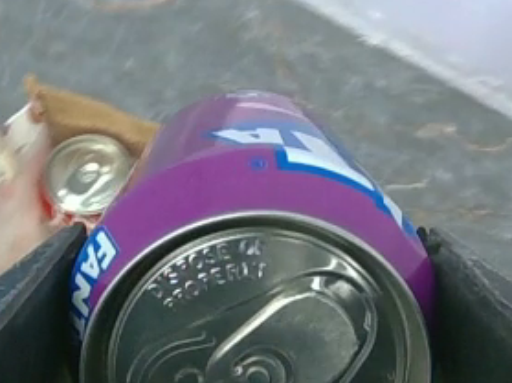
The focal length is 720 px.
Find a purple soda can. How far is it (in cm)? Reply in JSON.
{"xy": [252, 284], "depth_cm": 10.7}
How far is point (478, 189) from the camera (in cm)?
60.0
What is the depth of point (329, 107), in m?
0.617
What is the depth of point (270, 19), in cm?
64.9
